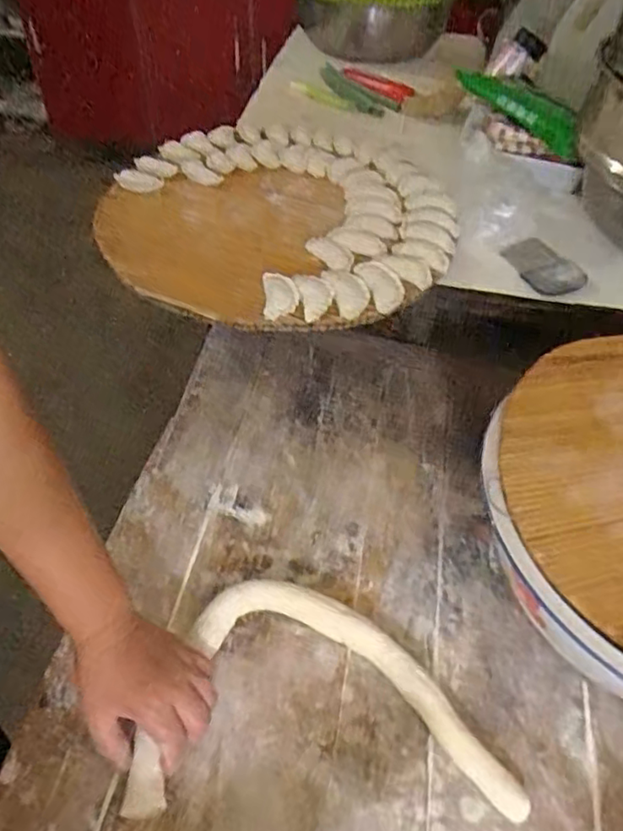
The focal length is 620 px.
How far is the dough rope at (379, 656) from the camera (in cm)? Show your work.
Edges: (122, 799), (531, 804)
Actual span ≈ 35.1 cm
Span in the image = √((531 - 122)² + (804 - 799)²) = 409 px
Distance from the camera = focal length × actual span / span in the image = 620 × 35.1 / 409 = 53.2 cm
